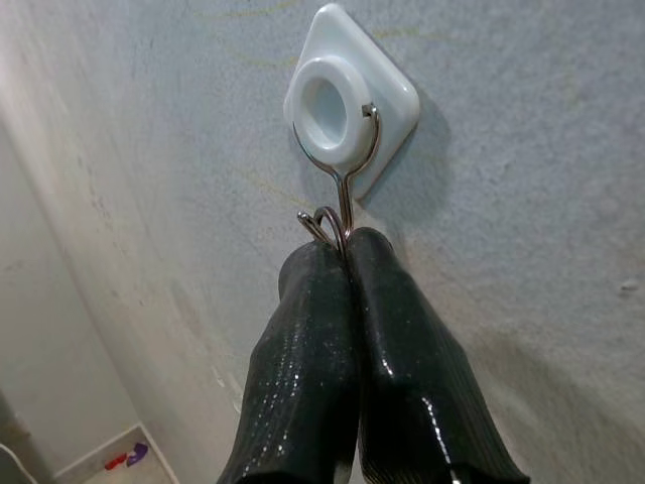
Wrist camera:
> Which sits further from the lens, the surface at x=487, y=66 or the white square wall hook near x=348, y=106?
The white square wall hook near x=348, y=106, by depth.
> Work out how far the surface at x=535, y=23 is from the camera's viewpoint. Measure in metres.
0.075 m.
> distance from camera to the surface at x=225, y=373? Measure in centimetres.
It's roughly 34.3 cm from the lens.
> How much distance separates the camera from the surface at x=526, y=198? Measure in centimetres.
About 8.9 cm.
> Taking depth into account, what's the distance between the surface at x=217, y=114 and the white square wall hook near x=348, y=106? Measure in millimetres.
96 mm
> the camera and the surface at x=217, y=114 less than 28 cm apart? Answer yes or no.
Yes
